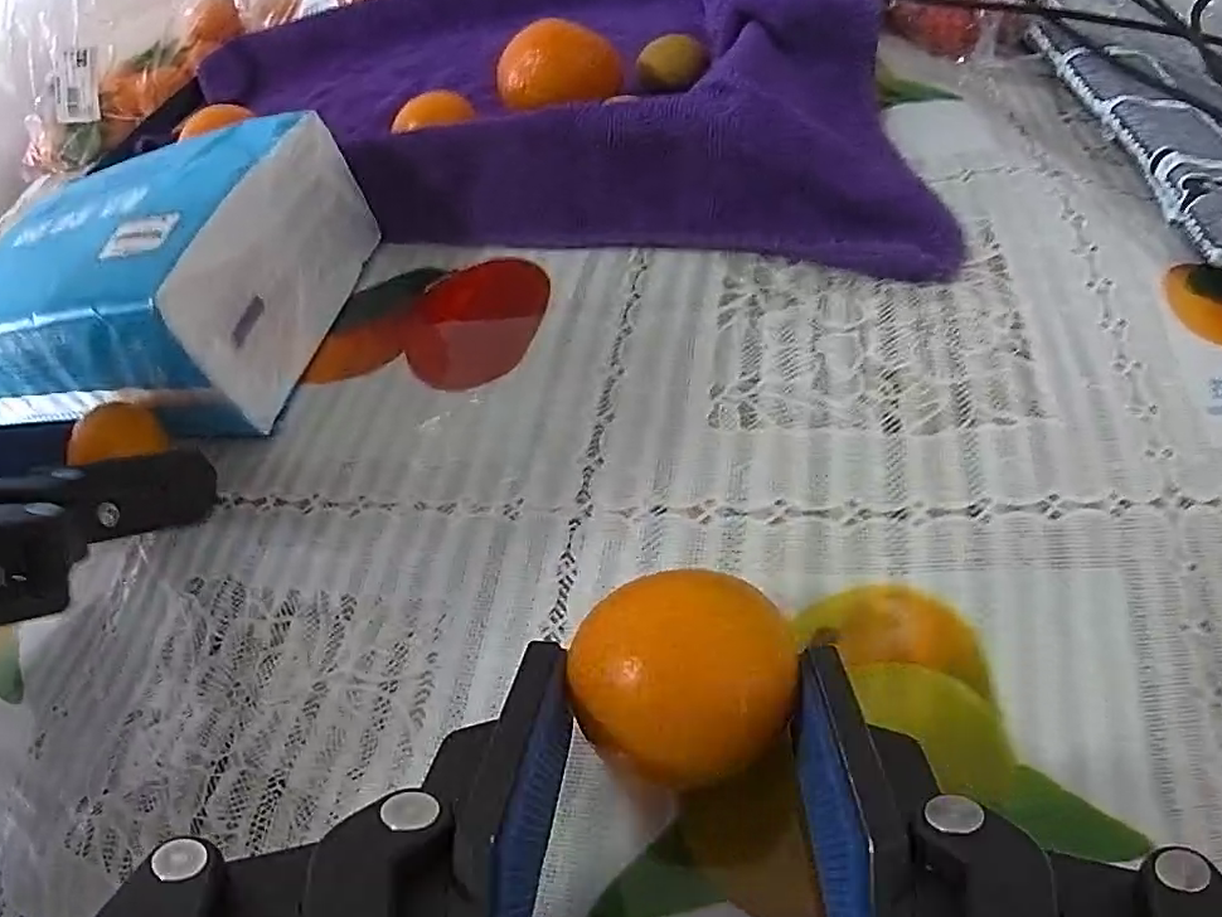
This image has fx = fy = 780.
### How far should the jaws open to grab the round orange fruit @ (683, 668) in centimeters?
3.3 cm.

